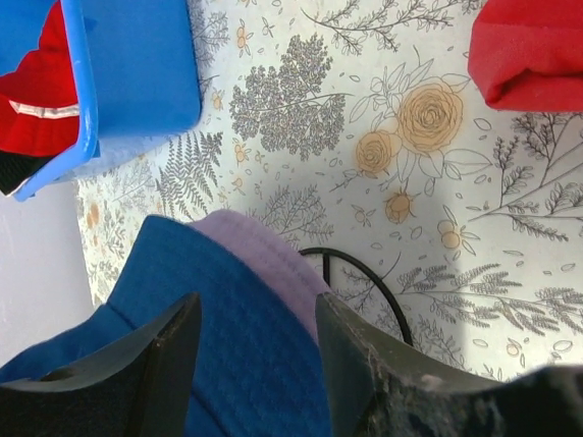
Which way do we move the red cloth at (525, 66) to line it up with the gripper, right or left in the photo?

Left.

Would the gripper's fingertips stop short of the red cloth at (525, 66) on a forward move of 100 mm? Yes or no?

No.

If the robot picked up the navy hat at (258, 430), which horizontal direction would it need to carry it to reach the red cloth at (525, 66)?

Right.

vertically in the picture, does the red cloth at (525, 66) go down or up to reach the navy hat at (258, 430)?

Down.

